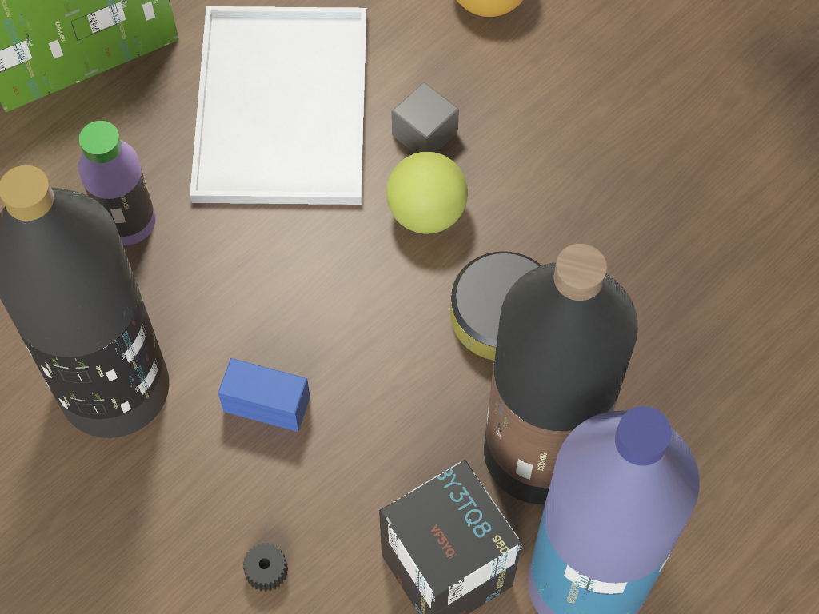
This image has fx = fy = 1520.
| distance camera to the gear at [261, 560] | 1.122 metres. |
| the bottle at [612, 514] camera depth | 0.890 metres. |
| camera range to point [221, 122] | 1.303 metres. |
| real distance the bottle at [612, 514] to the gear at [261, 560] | 0.332 metres. |
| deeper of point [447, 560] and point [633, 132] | Point [633, 132]. |
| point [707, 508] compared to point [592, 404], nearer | Point [592, 404]. |
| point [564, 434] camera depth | 1.023 metres. |
